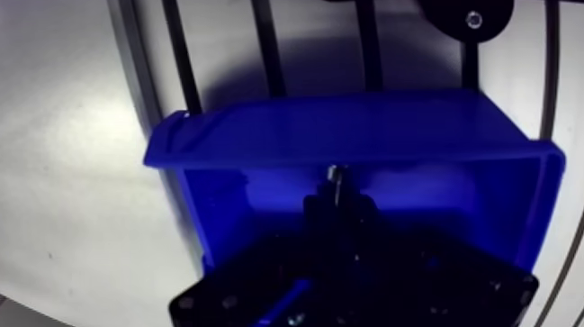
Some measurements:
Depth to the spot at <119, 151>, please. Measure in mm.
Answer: 203
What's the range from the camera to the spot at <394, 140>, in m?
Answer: 0.111
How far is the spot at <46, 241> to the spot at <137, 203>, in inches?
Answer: 6.2
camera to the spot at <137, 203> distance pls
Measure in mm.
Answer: 221
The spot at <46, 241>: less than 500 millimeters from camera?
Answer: Yes.
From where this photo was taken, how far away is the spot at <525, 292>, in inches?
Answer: 3.6
